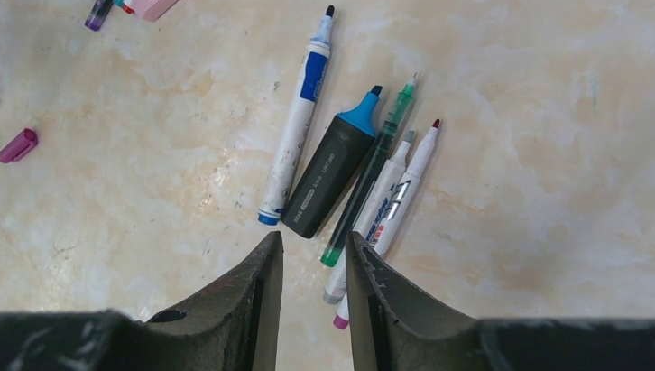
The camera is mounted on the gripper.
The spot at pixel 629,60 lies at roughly 0.19 m from the camera.
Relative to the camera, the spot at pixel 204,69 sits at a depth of 0.27 m.
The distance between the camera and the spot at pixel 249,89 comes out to 0.26 m.
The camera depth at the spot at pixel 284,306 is 0.25 m.
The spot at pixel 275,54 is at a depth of 0.26 m.
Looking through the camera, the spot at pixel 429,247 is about 0.22 m away.
